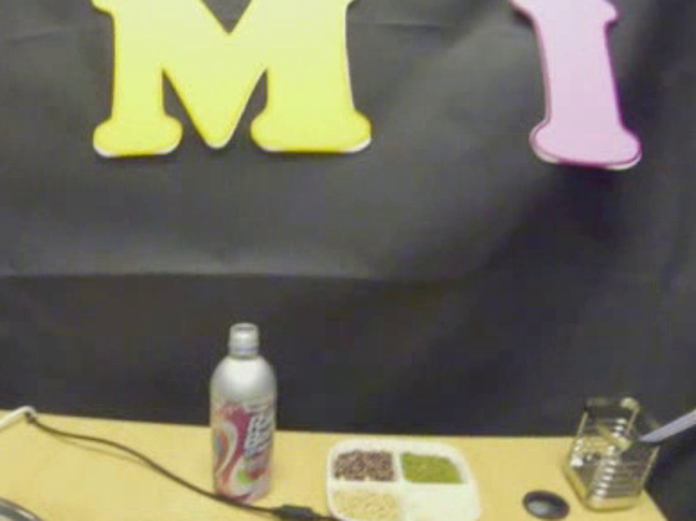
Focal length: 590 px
What distance is the point at [448, 160] from the camera at (m)? A rough figure will do.
=> ~0.68 m
How far are the point at [324, 335] and the point at [526, 221] from each other (m)? A rough figure will do.
=> ~0.29 m
At what distance from the camera does the point at [452, 164] appear (m)? A rough figure will do.
=> ~0.68 m
